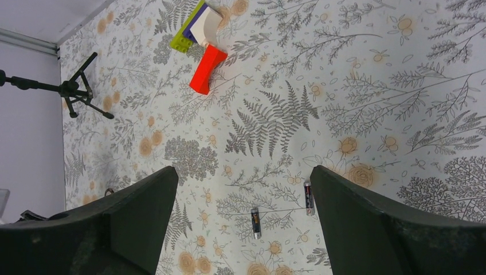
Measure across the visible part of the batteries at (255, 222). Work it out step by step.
Real size ≈ 4.6 cm
Endpoints: (254, 207), (257, 238)
Size in pixels = √((257 - 254)² + (238 - 207)²) = 31 px
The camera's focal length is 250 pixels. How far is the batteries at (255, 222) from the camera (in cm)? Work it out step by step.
Distance from the camera = focal length · real size / size in pixels = 250 · 4.6 / 31 = 37.1 cm
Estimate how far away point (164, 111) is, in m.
0.48
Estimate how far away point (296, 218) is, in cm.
33.1
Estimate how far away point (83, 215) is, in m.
0.07
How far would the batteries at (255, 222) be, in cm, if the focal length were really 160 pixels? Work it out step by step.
Distance from the camera = focal length · real size / size in pixels = 160 · 4.6 / 31 = 23.7 cm
